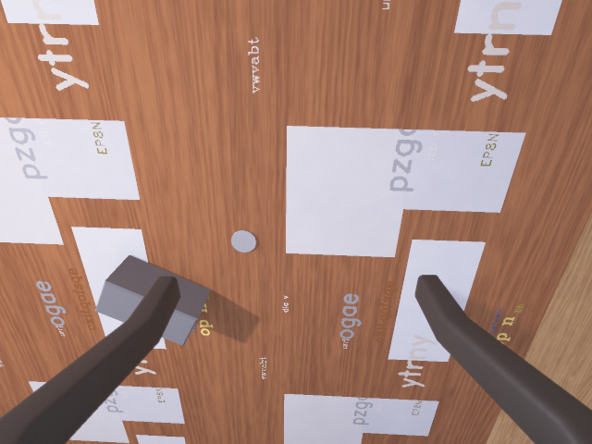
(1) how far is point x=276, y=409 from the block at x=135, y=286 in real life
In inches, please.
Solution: approx. 8.4in
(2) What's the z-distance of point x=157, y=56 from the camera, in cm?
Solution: approx. 21.1cm
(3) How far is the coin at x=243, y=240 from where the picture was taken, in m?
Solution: approx. 0.265m
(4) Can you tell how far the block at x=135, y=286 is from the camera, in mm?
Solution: approx. 253mm
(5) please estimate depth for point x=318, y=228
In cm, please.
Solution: approx. 26.0cm
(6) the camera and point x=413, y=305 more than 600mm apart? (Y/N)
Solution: N
